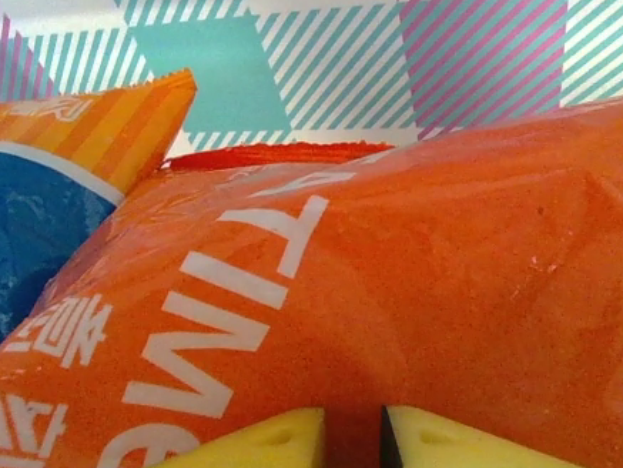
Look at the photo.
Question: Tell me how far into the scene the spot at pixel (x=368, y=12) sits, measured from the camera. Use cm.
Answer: 30.7

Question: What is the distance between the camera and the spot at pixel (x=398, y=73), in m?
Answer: 0.333

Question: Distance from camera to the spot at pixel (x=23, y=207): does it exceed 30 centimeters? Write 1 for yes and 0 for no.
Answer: 0

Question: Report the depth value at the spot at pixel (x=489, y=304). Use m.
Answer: 0.096

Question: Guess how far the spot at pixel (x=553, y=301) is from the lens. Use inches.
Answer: 3.8

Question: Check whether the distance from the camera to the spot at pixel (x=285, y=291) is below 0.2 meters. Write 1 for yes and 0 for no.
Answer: 1

